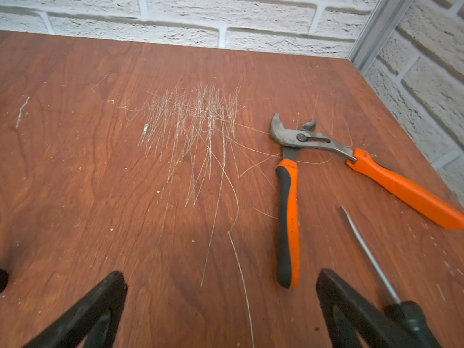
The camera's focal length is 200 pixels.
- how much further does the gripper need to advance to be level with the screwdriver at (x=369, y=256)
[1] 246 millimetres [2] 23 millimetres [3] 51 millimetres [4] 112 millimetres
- 3
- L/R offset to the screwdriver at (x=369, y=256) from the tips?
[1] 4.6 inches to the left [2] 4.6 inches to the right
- 2
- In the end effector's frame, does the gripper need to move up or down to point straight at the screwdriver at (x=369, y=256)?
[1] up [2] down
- 2
